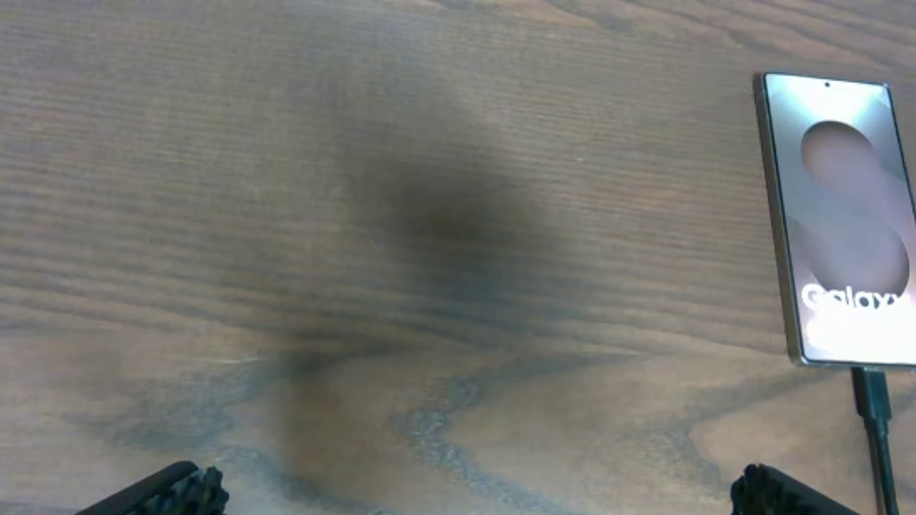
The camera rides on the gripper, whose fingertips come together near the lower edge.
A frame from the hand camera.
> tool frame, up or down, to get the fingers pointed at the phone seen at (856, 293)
down
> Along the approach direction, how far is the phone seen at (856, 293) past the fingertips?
176 millimetres
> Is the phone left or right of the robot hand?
right
